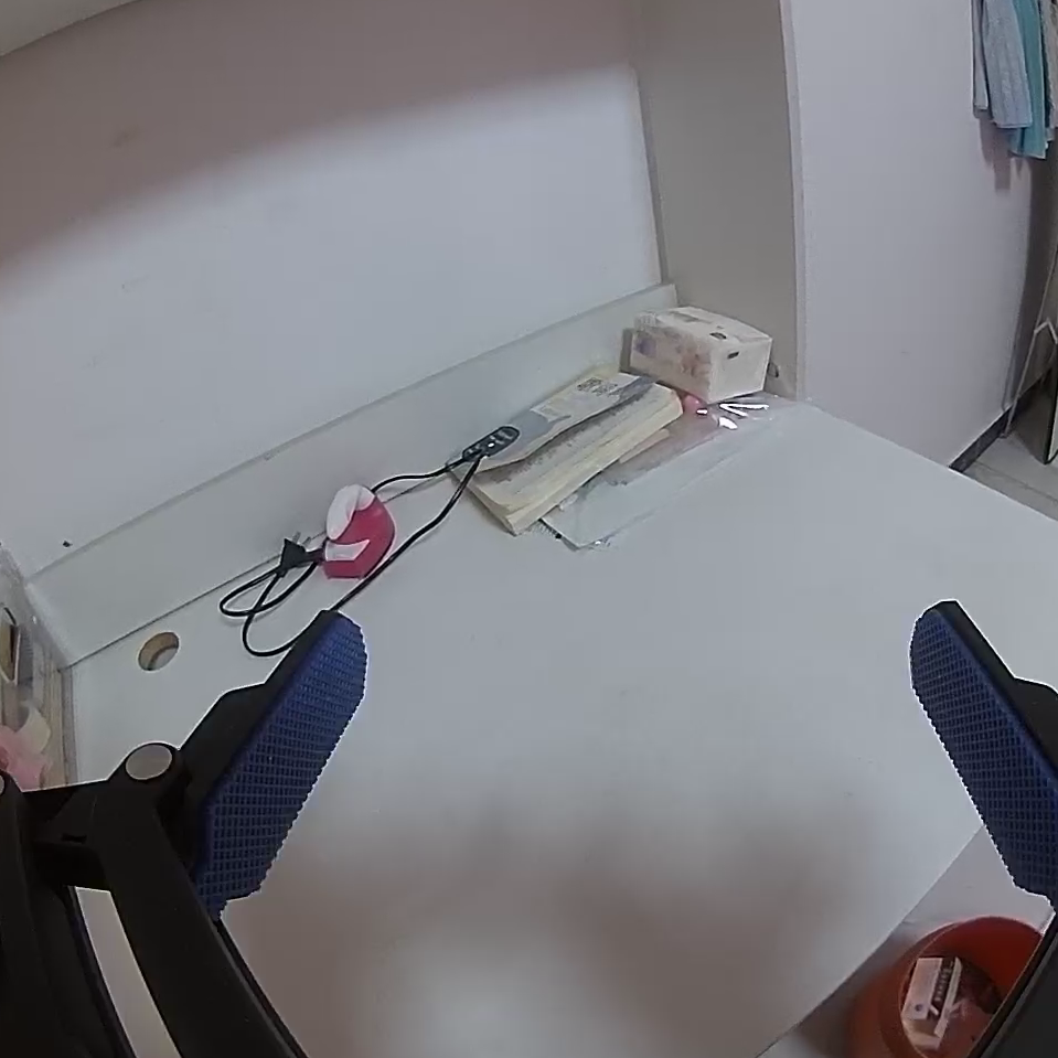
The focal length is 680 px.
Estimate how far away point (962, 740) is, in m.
0.088
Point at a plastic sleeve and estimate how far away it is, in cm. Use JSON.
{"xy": [671, 480], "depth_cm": 63.0}
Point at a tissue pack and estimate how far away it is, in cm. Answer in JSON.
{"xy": [698, 348], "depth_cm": 66.2}
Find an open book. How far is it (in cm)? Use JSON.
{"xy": [572, 452], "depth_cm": 62.0}
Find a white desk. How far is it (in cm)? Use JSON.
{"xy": [638, 728], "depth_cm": 41.2}
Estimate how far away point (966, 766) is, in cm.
8.6
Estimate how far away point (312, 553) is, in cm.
57.4
